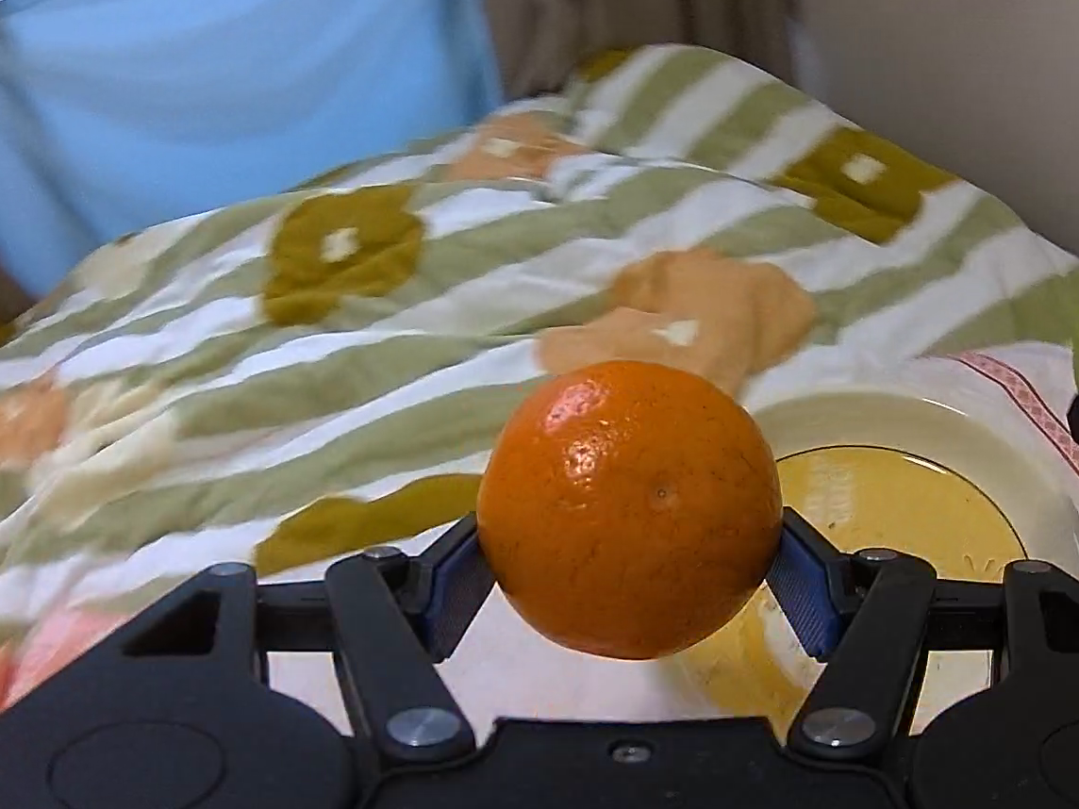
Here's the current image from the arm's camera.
Width-wise, the large orange located at (x=630, y=487) comes in at 5.4 cm.
